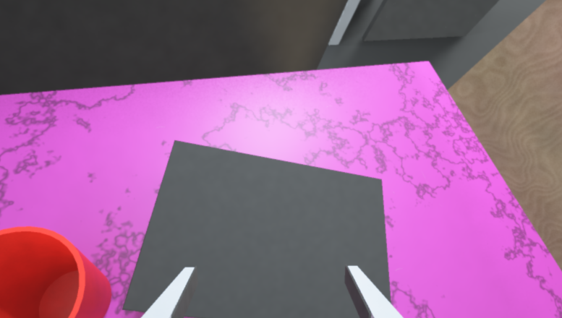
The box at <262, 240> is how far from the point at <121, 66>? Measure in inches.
24.9 in
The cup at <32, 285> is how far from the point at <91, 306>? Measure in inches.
3.0 in
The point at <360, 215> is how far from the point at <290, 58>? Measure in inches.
25.7 in
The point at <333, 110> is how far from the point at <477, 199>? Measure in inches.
8.7 in
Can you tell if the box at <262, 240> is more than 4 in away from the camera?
Yes
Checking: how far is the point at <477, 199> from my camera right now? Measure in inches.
15.3 in
